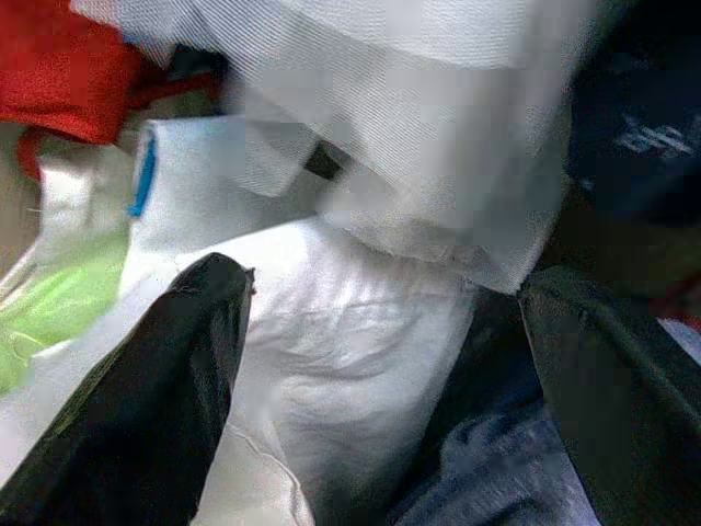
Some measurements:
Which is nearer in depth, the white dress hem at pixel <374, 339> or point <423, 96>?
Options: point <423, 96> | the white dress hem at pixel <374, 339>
point <423, 96>
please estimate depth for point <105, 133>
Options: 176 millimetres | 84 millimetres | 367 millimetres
176 millimetres
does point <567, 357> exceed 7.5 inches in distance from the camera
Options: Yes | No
No
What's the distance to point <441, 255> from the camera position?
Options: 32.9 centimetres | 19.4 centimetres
19.4 centimetres
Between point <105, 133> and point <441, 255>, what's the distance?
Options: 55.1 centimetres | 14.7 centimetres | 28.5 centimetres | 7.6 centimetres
14.7 centimetres
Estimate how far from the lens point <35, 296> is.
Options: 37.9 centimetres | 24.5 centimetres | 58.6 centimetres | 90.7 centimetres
24.5 centimetres
